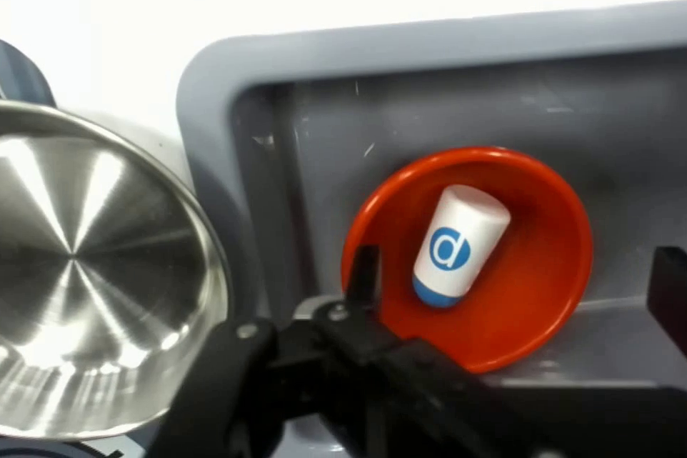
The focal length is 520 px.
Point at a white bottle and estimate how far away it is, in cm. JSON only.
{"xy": [470, 219], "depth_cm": 22.1}
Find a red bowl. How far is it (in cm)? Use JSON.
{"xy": [515, 309], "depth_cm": 25.1}
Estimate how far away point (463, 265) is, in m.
0.230
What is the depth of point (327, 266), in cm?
27.6
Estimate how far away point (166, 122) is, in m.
0.172
